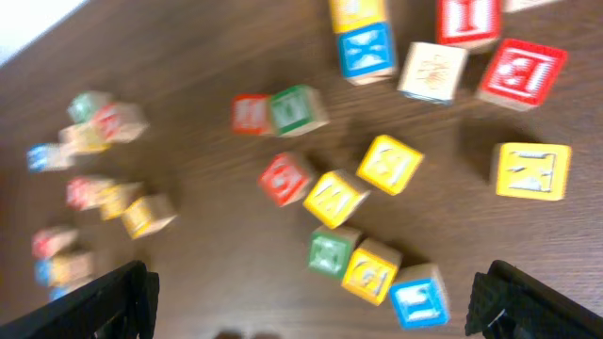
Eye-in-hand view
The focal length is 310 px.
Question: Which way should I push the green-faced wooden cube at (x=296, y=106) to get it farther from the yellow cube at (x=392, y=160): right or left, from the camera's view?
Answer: left

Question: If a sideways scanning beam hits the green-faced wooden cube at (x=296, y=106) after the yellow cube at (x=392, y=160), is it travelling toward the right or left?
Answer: left

